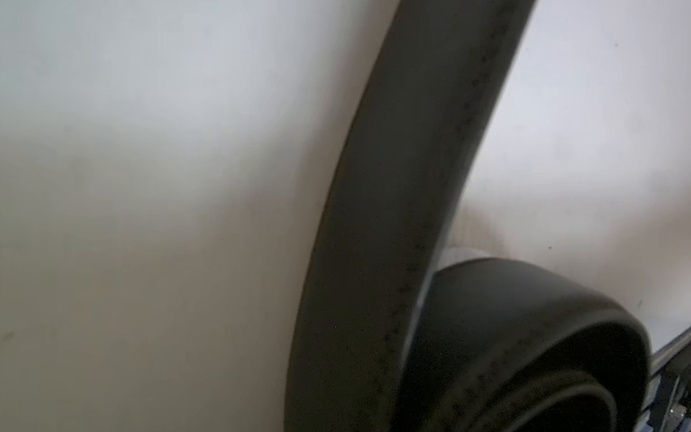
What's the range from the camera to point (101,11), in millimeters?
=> The depth is 55mm.
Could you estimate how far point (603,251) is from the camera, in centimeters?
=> Its depth is about 17cm.
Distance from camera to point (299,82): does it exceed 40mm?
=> yes
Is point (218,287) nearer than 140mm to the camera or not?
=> yes
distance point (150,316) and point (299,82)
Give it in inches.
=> My estimate is 2in.
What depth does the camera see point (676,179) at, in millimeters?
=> That's 200mm.
